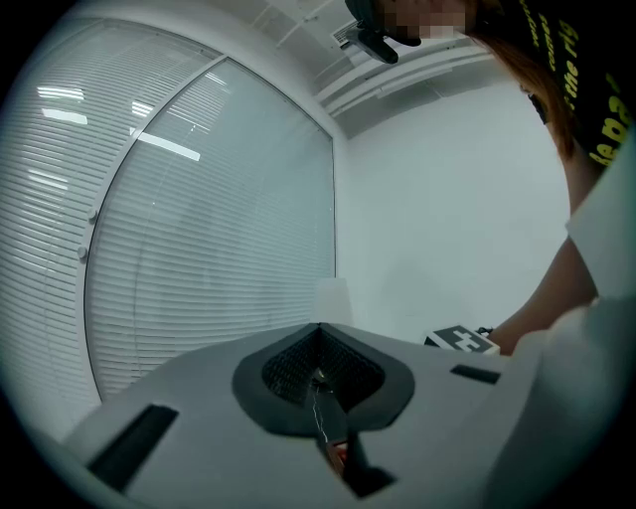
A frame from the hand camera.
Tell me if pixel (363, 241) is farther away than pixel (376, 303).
Yep
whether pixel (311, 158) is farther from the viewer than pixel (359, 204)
Nope
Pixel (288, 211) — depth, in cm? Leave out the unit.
74.6
